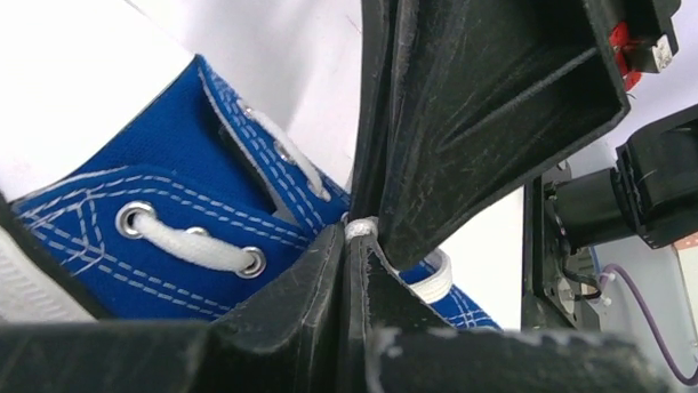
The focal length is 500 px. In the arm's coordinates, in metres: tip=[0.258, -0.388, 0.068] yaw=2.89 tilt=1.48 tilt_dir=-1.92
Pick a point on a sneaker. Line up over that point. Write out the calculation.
Sneaker: pixel (101, 214)
Spot straight below the gripper: (234, 281)
Gap right in the image ~ -0.063 m
Gap up in the image ~ -0.010 m (measured parallel to the ground, though from here the point appears above the landing spot)
Image right, in the arm's axes = (cos(yaw), sin(yaw)) = (cos(2.89), sin(2.89)) = (-0.969, 0.249)
Image up, in the arm's axes = (-sin(yaw), cos(yaw)) = (-0.249, -0.969)
Move = gap right * image right + gap up * image up = -0.063 * (-0.969, 0.249) + (-0.010) * (-0.249, -0.969) = (0.064, -0.006) m
Target = tip + move = (0.258, -0.388) + (0.064, -0.006) = (0.322, -0.394) m
Distance to move = sqrt(0.064**2 + (-0.006)**2) = 0.064 m
Lined up before the move (within 0.02 m)? 0.064 >= 0.02, so no
